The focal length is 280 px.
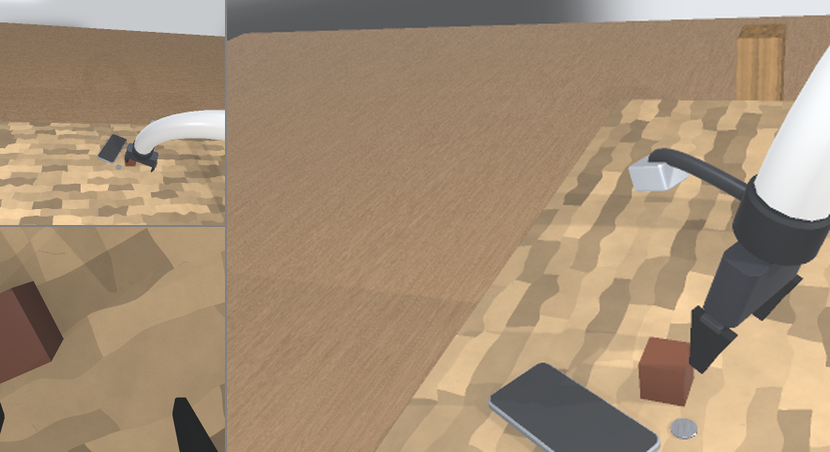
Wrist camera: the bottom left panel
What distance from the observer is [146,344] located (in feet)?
0.58

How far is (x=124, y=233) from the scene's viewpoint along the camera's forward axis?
15.8 centimetres

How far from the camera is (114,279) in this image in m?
0.17

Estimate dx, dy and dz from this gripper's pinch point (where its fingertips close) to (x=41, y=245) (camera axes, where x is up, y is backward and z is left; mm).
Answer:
(88, -18, 28)

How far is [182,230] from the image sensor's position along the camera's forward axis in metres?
0.16

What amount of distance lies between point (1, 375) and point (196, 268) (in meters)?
0.12

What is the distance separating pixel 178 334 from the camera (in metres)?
0.17

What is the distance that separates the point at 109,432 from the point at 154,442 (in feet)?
0.11

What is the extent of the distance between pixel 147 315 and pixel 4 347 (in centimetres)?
8.5

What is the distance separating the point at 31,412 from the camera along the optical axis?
0.19 m

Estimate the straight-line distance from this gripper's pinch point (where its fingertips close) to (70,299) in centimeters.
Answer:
6.6

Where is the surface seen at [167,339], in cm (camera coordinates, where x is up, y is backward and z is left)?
(0.0, -17.6, -3.5)

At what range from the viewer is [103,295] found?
0.17 m

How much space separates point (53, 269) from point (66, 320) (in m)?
0.03

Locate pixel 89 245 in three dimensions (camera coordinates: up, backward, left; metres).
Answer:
(0.054, -0.159, 0.013)

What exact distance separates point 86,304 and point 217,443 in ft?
0.44

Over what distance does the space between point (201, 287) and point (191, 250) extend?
0.02 meters

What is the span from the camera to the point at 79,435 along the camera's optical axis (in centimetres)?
19.5

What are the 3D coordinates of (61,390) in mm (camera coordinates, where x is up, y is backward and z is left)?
(-34, -185, 34)

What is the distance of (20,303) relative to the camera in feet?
0.42
